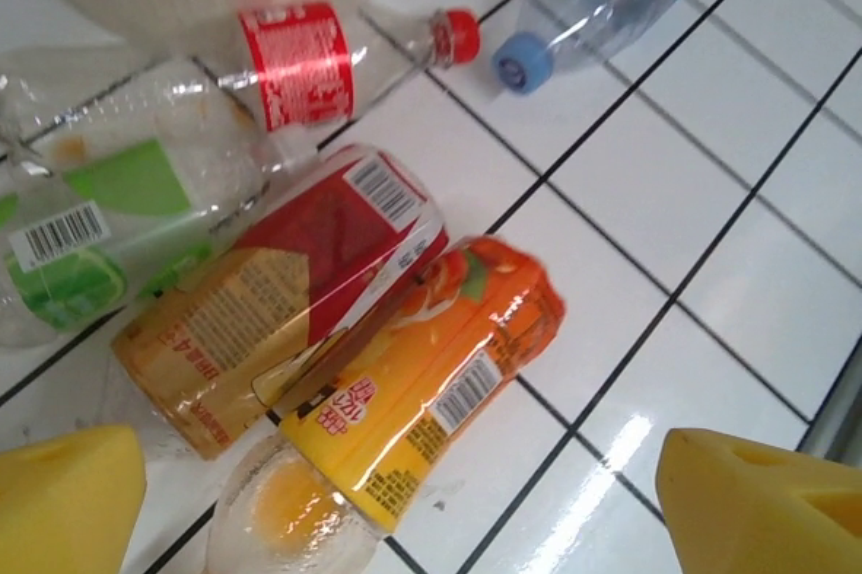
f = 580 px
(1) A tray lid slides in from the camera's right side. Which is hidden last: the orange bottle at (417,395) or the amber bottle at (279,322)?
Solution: the amber bottle
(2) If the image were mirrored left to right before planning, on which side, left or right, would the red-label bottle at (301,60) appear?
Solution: right
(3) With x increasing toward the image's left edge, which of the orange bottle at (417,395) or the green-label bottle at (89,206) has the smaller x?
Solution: the orange bottle
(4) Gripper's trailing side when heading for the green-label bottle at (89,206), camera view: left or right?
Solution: right
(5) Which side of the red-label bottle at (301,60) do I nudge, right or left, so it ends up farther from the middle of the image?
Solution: right
